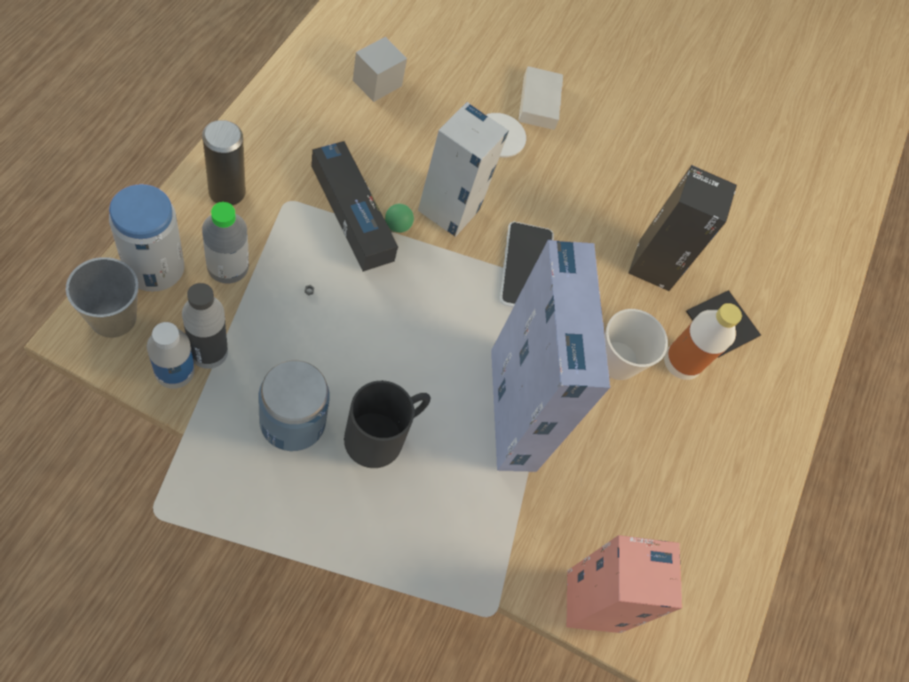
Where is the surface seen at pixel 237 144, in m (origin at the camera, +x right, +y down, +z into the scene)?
(-0.287, -0.260, 1.170)

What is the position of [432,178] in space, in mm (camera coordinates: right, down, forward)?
(-31, -230, 1256)

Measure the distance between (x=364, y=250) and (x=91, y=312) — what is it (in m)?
0.370

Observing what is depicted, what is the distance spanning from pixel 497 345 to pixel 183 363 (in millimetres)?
414

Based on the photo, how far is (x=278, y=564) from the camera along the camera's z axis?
5.994 ft

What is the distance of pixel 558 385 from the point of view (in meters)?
0.925

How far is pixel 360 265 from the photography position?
1.269 m

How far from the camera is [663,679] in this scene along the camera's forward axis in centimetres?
110.0

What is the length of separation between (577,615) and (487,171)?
602 mm

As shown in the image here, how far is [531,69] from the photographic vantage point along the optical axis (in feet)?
4.819

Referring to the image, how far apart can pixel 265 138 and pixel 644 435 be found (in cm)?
71.4

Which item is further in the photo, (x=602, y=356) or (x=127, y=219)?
(x=127, y=219)

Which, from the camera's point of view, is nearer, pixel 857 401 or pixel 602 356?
pixel 602 356

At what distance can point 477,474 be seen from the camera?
1171 millimetres

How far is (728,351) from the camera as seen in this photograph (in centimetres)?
132.4

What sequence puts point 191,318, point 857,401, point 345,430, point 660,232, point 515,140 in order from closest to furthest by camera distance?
point 191,318 → point 345,430 → point 660,232 → point 515,140 → point 857,401

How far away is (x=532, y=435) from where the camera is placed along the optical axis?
1.056 m
